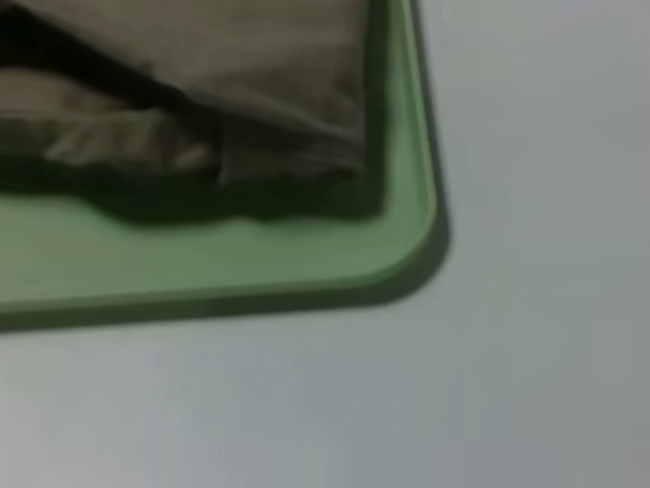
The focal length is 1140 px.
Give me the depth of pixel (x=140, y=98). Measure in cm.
40.4 centimeters
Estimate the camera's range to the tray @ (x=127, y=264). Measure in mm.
419 millimeters
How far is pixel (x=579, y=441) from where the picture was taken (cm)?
37.6 centimeters
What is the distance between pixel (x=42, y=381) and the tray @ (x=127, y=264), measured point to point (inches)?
2.0 inches
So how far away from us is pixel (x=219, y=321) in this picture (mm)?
407 millimeters
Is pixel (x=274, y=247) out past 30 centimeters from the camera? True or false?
True
